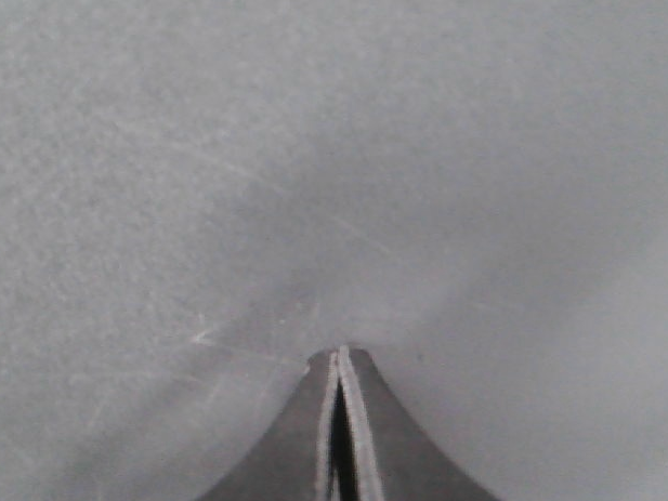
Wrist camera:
How far into the scene is the point at 591,460, counting from the camera in millimetres? approx. 134mm
If you stretched a string from the point at 117,313 straight to the point at 37,44, how long would it be in millimetres? approx. 50mm
Determine whether the point at 117,313 or the point at 418,432 is closer to the camera. the point at 418,432
